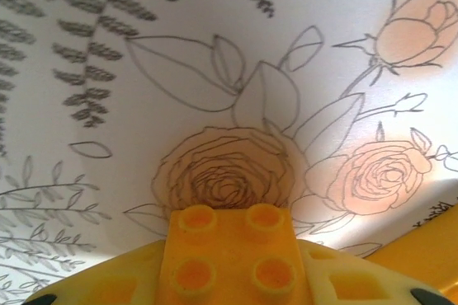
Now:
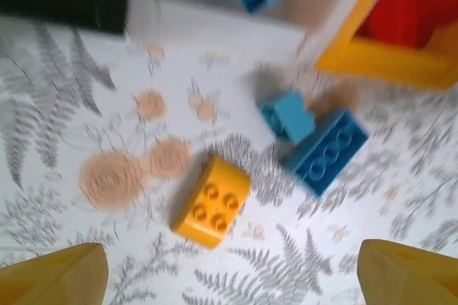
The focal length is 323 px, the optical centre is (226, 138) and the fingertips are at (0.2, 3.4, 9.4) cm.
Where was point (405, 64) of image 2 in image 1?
out of view
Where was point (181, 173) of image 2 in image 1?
[384, 212]
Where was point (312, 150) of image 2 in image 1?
out of view
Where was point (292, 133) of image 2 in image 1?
out of view
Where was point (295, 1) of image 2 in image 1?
out of view
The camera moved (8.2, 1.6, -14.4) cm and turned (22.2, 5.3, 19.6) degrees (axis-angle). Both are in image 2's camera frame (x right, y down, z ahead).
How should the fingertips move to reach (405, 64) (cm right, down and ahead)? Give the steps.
Match in image 1: out of view, so can't triangulate
Estimated depth ≈ 22.8 cm
Right of the camera ≈ 12.8 cm
Down from the camera ≈ -5.3 cm
From the fingertips = (right, down, depth) − fingertips = (12.8, -5.3, 22.8) − (0.2, 3.4, 9.4) = (12.6, -8.7, 13.4) cm
Between the fingers? no
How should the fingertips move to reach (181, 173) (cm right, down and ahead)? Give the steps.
Match in image 1: (384, 212)
Lens distortion: small
With the camera's turn undone = (384, 212) rotated by (-22.2, -5.3, -19.6) degrees = (407, 291)
Disparity in x = 407 − 181 = 226 px
Pixels from centre = 407 − 226 = 181 px
Depth = (focal length × move right − pixels from centre × move ahead) ÷ disparity = (323 × 8.2 − 181 × (-14.4)) ÷ 226 = (2648.6 − (-2606.4)) ÷ 226 = 5255 ÷ 226 = 23.3 cm
Right of the camera = (x − centre x) × depth ÷ focal length = (181 − 226) × 23.3 ÷ 323 = -3.2 cm
Down from the camera = (y − centre y) × depth ÷ focal length = (173 − 138) × 23.3 ÷ 323 = 2.5 cm
From the fingertips = (right, down, depth) − fingertips = (-3.2, 2.5, 23.3) − (0.2, 3.4, 9.4) = (-3.4, -0.9, 13.9) cm
Between the fingers? no
